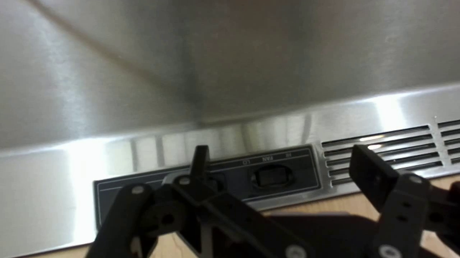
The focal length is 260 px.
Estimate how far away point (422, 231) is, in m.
0.080
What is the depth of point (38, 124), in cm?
15.3
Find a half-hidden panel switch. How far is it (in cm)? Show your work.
Pixel: (274, 176)
Edge pixels: (251, 179), (292, 173)
Size in pixels = √((292 − 251)² + (179 − 173)²) = 41 px
Physical size ≈ 2.8 cm
Depth = focal length × physical size / size in pixels = 260 × 2.8 / 41 = 17.8 cm
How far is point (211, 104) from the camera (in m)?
0.164
